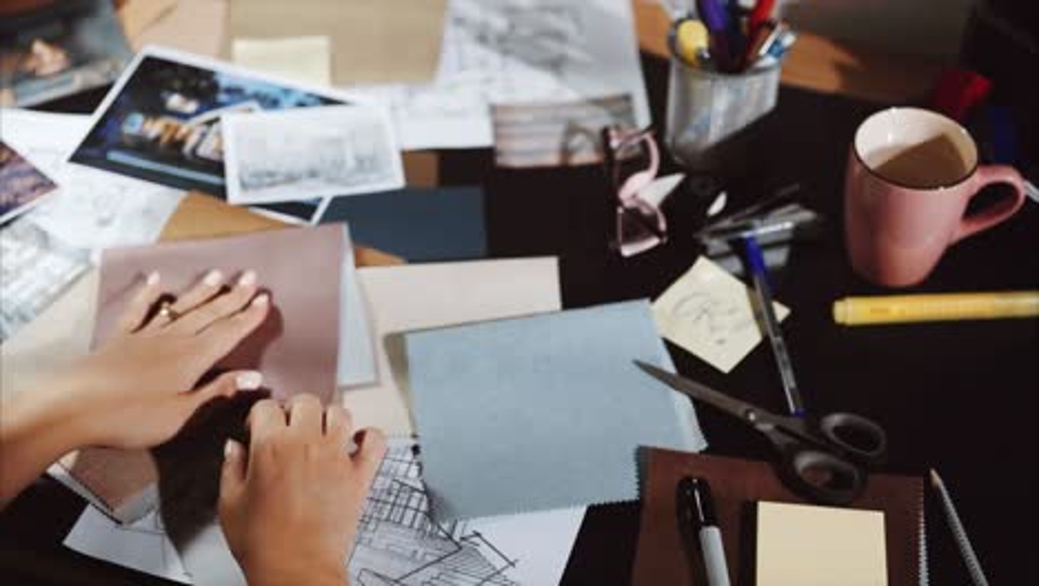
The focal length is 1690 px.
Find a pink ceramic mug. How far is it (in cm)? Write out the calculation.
Location: (915, 194)
Edges: (862, 276), (960, 127)
Apparent size = sqrt((960 - 862)**2 + (276 - 127)**2) = 178 px
True size ~ 12.3 cm
Depth = focal length * true size / apparent size = 1690 * 12.3 / 178 = 116.8 cm
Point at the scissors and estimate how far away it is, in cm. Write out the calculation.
Location: (802, 442)
Edges: (636, 365), (866, 471)
Apparent size = sqrt((866 - 636)**2 + (471 - 365)**2) = 253 px
True size ~ 16.5 cm
Depth = focal length * true size / apparent size = 1690 * 16.5 / 253 = 110.2 cm
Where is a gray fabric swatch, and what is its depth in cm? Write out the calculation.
Location: (542, 409)
Edges: (418, 429), (682, 396)
Apparent size = sqrt((682 - 418)**2 + (429 - 396)**2) = 266 px
True size ~ 17.8 cm
Depth = focal length * true size / apparent size = 1690 * 17.8 / 266 = 113.1 cm
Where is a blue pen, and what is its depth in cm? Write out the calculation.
Location: (771, 325)
Edges: (747, 236), (798, 416)
Apparent size = sqrt((798 - 747)**2 + (416 - 236)**2) = 187 px
True size ~ 13.3 cm
Depth = focal length * true size / apparent size = 1690 * 13.3 / 187 = 120.2 cm
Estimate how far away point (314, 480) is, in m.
1.097
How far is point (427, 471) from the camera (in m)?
1.113
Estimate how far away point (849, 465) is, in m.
1.086
